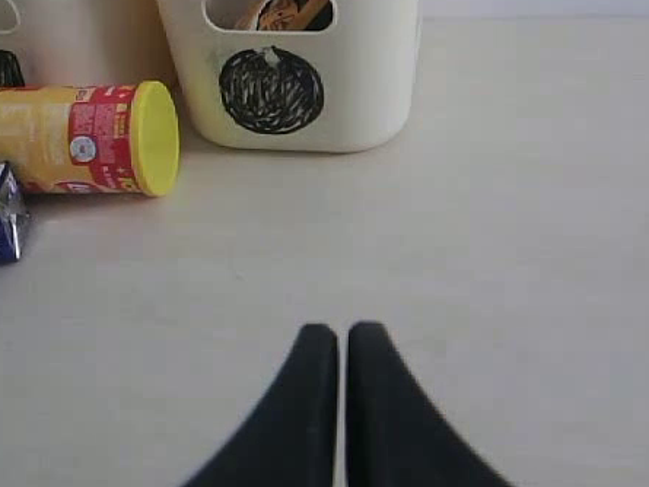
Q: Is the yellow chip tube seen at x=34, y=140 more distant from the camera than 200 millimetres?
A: yes
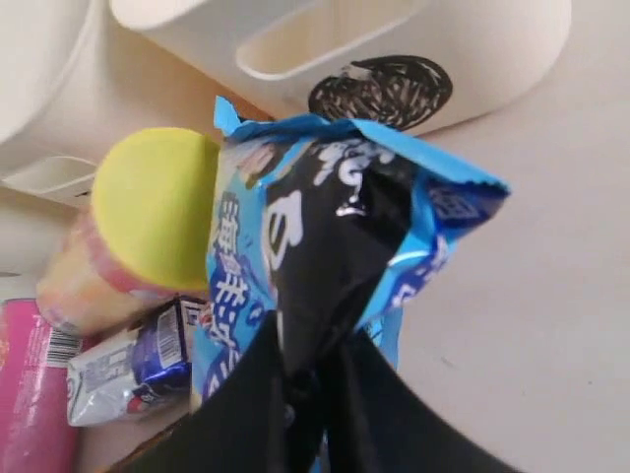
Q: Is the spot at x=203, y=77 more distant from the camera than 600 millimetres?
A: no
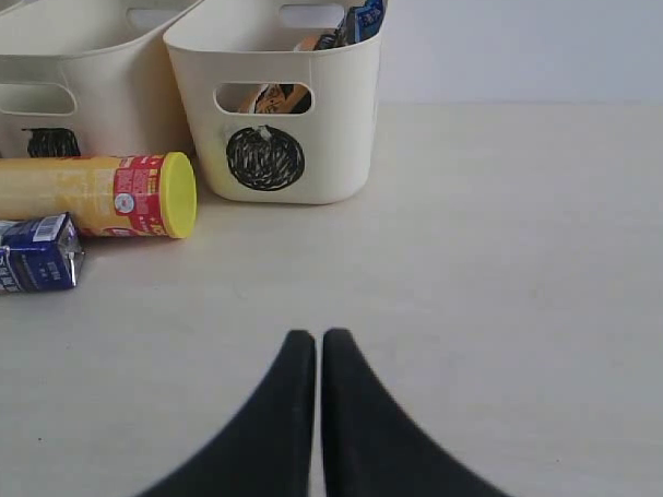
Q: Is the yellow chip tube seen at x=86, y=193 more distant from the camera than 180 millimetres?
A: yes
